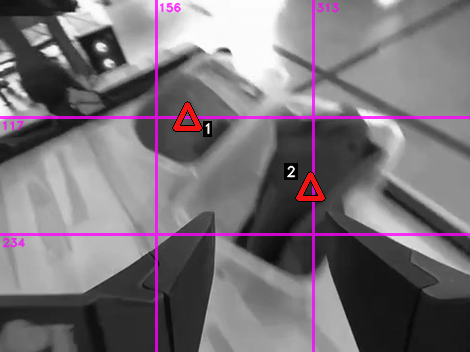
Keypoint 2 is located nine inches from the end effector's fingertips.
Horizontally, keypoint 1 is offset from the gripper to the left.
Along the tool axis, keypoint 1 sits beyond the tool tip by sixteen inches.
